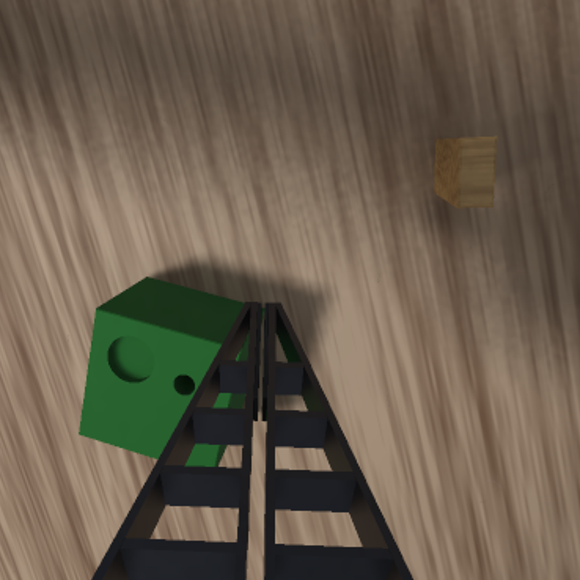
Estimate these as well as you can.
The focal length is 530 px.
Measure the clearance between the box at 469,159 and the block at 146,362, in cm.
9 centimeters
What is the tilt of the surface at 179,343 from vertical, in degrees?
89°
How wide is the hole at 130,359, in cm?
2 centimeters
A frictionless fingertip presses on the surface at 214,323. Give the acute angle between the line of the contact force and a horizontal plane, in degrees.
0°
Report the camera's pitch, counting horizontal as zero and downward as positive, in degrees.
73°
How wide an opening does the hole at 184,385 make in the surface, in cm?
1 centimeter
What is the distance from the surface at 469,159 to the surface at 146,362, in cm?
14 centimeters
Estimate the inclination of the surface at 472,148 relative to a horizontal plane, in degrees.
1°
